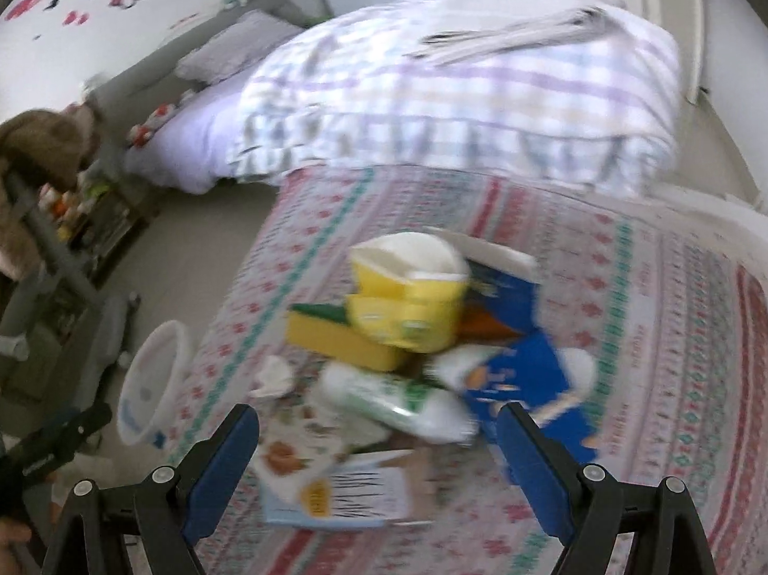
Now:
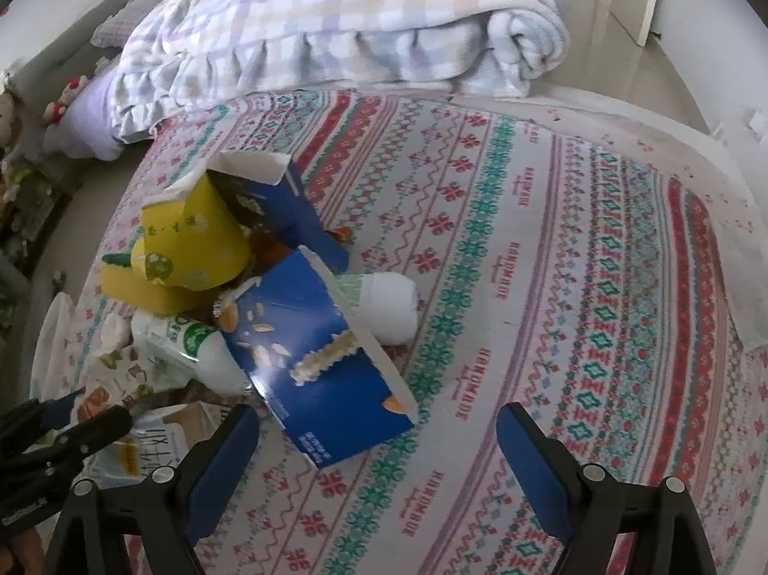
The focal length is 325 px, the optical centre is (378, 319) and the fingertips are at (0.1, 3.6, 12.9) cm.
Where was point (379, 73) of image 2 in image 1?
[534, 169]
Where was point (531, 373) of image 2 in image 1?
[653, 421]
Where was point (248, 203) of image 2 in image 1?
[477, 285]
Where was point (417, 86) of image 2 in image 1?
[561, 184]
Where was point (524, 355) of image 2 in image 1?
[649, 408]
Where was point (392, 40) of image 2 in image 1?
[548, 143]
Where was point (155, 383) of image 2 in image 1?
[343, 436]
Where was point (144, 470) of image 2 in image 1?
[340, 511]
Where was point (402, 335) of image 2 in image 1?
[584, 397]
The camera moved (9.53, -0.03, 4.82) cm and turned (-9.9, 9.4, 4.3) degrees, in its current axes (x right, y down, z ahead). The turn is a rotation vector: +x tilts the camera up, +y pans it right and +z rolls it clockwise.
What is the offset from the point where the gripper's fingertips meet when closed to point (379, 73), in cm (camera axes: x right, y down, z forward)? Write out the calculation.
In image 1: (534, 169)
Lens distortion: too large to triangulate
Depth by eye ~ 20.8 cm
Right of the camera ~ 0.1 cm
Down from the camera ~ -20.0 cm
Offset = (right, down, depth) - fingertips = (0.1, -20.0, 20.8) - (0.1, 3.6, 12.9) = (0.0, -23.6, 7.9) cm
Between the fingers? no
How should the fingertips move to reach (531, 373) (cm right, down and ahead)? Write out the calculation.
In image 1: (653, 421)
Lens distortion: too large to triangulate
Depth by eye ~ 16.0 cm
Right of the camera ~ 8.2 cm
Down from the camera ~ 2.9 cm
Offset = (right, down, depth) - fingertips = (8.2, 2.9, 16.0) - (0.1, 3.6, 12.9) = (8.1, -0.7, 3.1) cm
Between the fingers? no
